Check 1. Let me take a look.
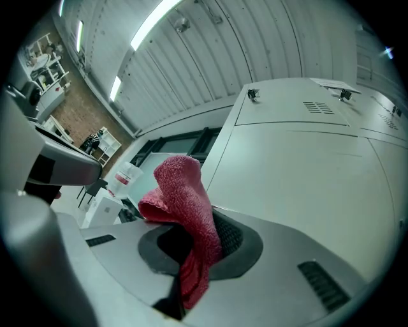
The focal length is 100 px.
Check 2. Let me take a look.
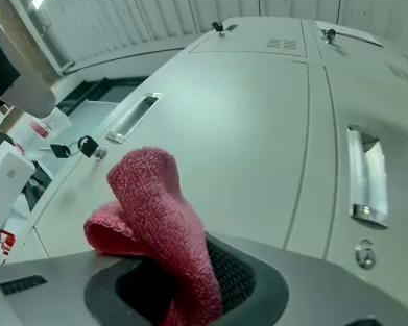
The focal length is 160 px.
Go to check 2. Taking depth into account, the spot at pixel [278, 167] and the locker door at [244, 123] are 6.2 cm apart.
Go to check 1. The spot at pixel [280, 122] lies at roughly 15.2 cm from the camera.
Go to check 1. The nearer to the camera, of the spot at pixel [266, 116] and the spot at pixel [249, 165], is the spot at pixel [249, 165].
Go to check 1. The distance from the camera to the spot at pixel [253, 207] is 9.4 cm.
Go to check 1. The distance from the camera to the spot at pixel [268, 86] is 29.5 cm.
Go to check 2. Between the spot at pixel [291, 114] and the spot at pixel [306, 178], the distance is 7.9 cm.
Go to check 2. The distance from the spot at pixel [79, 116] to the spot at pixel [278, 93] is 275.5 cm.
